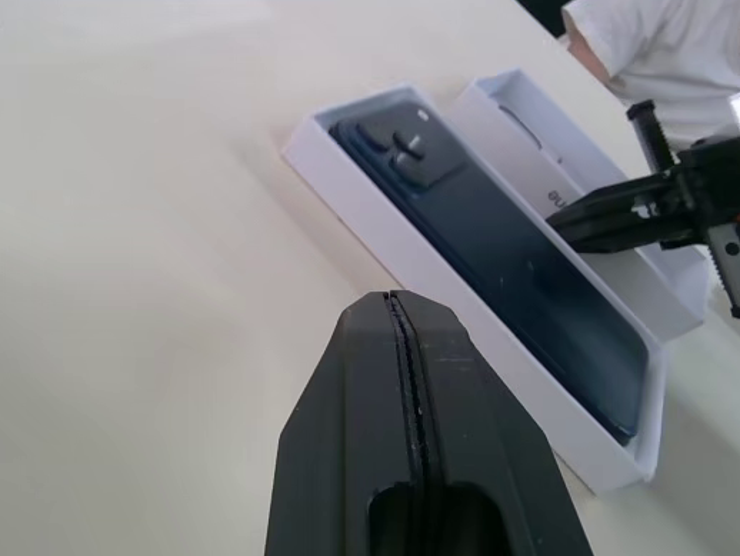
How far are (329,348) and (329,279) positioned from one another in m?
0.12

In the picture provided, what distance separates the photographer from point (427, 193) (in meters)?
0.23

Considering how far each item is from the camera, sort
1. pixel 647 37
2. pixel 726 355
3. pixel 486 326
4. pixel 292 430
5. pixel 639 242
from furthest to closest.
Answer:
pixel 647 37, pixel 726 355, pixel 639 242, pixel 486 326, pixel 292 430

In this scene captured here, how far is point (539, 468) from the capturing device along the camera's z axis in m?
0.06

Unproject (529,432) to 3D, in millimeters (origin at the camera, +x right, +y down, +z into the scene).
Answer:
(19, 18, 68)

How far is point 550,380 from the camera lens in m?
0.20

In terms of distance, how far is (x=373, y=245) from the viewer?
0.22 m

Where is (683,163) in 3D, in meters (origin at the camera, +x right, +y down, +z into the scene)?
(0.142, -0.052, 0.260)

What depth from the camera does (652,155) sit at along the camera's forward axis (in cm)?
30.3

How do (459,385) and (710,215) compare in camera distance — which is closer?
(459,385)

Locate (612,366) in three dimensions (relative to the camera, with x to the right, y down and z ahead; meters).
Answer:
(0.097, 0.035, 0.231)

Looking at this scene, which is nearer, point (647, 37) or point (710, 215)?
point (710, 215)

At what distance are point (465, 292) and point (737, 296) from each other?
0.461ft

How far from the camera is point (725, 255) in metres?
0.26

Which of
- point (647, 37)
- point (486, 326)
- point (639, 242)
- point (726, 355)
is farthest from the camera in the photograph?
point (647, 37)

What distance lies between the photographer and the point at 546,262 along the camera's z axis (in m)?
0.25

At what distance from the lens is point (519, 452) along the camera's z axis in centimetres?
6.5

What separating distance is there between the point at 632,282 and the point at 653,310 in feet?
0.07

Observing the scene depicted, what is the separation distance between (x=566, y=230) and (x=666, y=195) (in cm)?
4.9

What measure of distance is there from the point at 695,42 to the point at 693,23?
30 millimetres

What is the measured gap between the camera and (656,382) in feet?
0.80

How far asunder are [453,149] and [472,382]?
20.7cm

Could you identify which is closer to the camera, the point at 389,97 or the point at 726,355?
the point at 389,97
